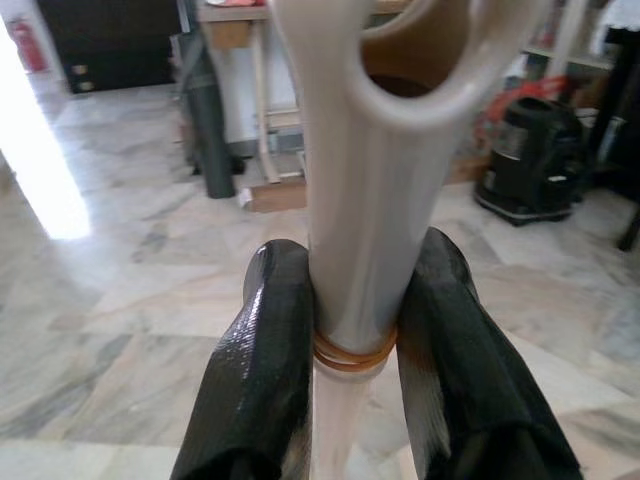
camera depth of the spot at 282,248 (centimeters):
8.9
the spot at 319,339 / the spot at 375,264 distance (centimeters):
2.9
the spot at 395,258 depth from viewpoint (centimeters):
7.1
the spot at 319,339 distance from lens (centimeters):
9.0
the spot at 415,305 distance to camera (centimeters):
7.3
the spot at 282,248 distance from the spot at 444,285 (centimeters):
3.5
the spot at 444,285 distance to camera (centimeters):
7.2
